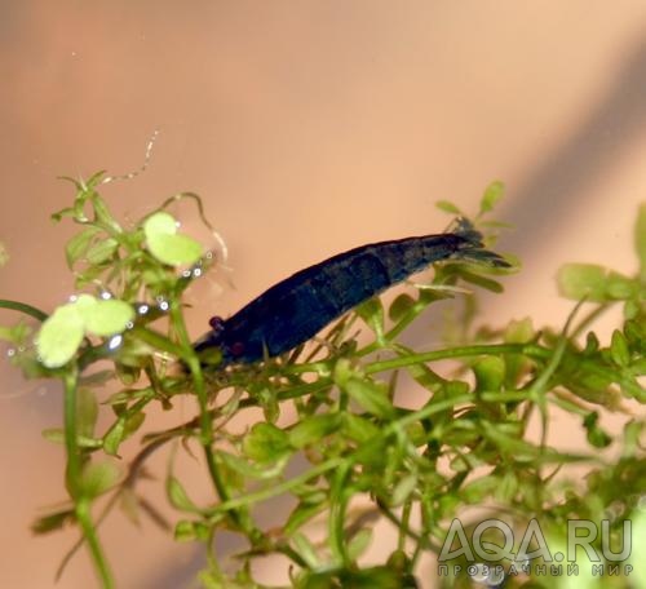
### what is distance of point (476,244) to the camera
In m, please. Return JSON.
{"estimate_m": 0.103}

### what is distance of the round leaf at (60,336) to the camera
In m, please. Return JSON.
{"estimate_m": 0.071}

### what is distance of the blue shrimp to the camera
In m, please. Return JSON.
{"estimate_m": 0.094}

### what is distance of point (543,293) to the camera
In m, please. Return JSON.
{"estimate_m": 0.108}

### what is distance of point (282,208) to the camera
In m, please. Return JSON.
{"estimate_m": 0.113}

